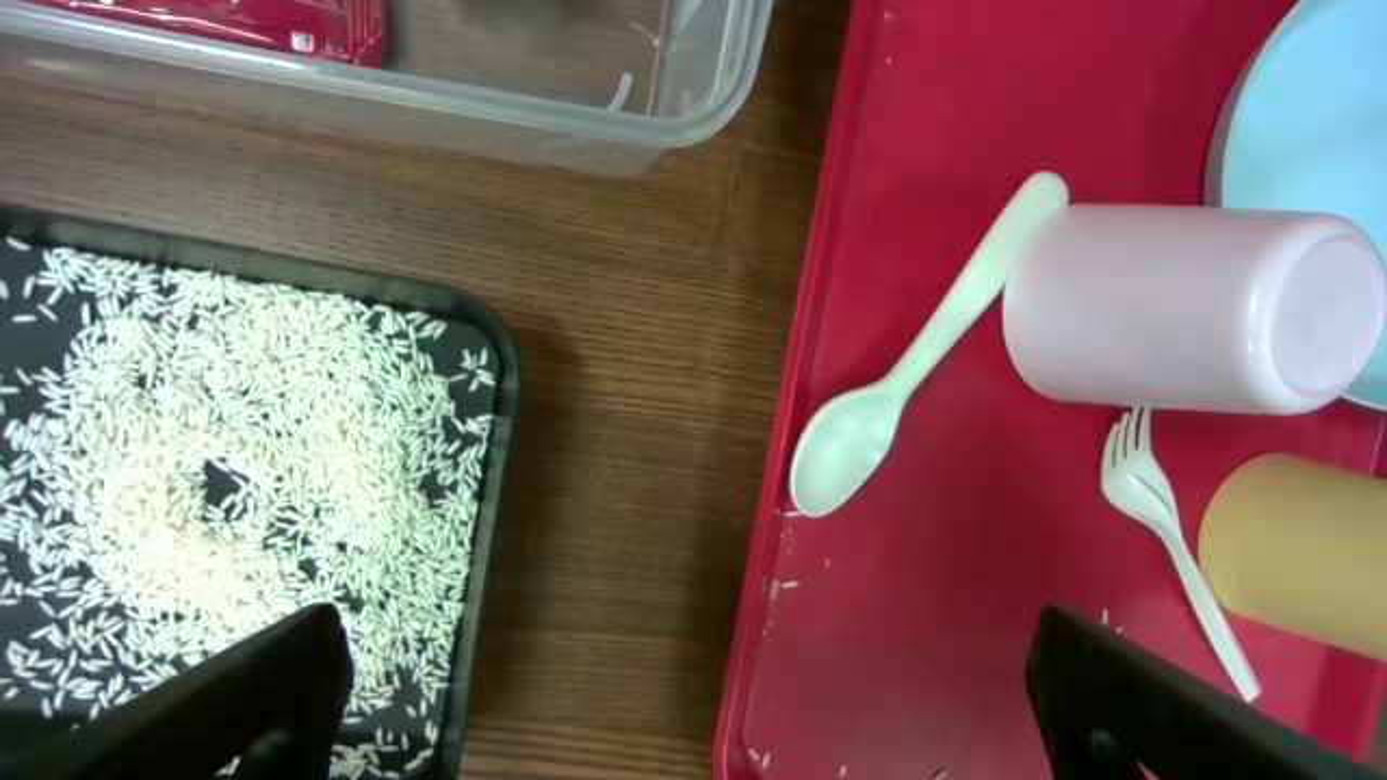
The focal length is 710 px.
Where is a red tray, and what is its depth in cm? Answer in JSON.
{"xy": [993, 87], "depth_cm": 26.5}
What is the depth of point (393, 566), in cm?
23.9
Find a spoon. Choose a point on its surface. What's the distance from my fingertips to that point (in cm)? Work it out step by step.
Where the fingertips would meet: pixel (688, 641), depth ~ 9.5 cm
Spoon: pixel (850, 432), depth ~ 26.0 cm
Forward = object depth - fingertip depth = 26.0 - 9.5 = 16.5 cm
Right of the fingertips ~ 5.8 cm
Down from the fingertips ~ -1.9 cm
Straight-line distance = sqrt(forward**2 + right**2 + down**2) = sqrt(16.5**2 + 5.8**2 + (-1.9)**2) = 17.6 cm
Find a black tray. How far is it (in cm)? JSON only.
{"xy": [40, 228], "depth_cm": 21.0}
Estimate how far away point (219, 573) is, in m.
0.227
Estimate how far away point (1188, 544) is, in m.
0.299
